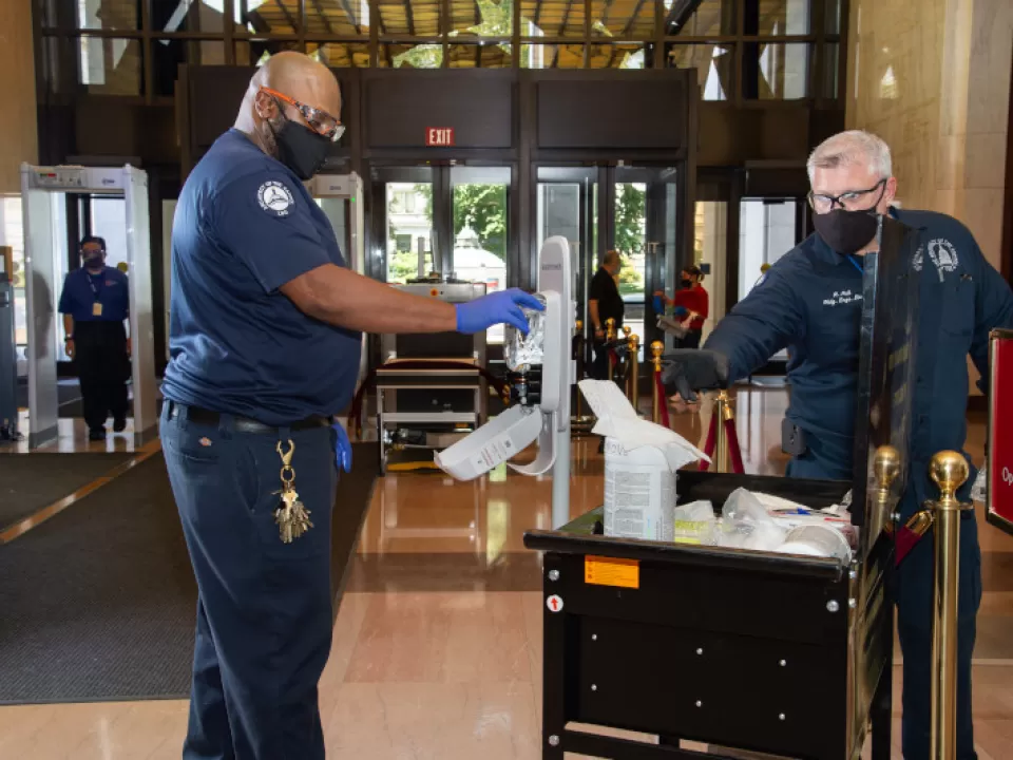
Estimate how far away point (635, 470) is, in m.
1.62
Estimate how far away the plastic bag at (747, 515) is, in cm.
164.1
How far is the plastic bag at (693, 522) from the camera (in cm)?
172.9
